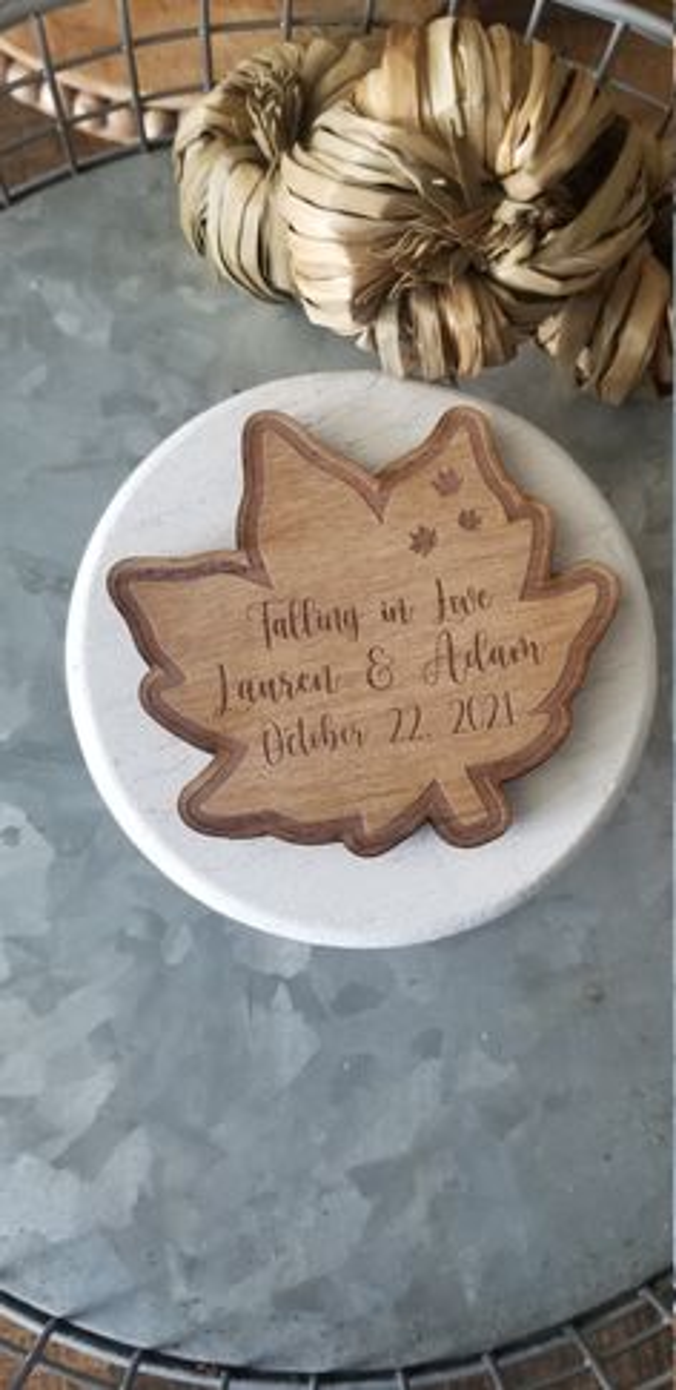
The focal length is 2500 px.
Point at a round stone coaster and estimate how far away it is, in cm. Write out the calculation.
Location: (330, 872)
Edge pixels: (124, 488), (559, 866)
Size in pixels = sqrt((559 - 124)^2 + (866 - 488)^2) = 576 px
Physical size: about 9.4 cm
Depth = focal length * physical size / size in pixels = 2500 * 9.4 / 576 = 40.8 cm
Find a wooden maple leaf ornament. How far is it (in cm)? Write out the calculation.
Location: (368, 643)
Edge pixels: (150, 712), (602, 568)
Size in pixels = sqrt((602 - 150)^2 + (712 - 568)^2) = 474 px
Physical size: about 7.6 cm
Depth = focal length * physical size / size in pixels = 2500 * 7.6 / 474 = 40.1 cm
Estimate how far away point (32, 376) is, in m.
0.43
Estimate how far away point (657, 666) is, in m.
0.42
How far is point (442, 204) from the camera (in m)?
0.39
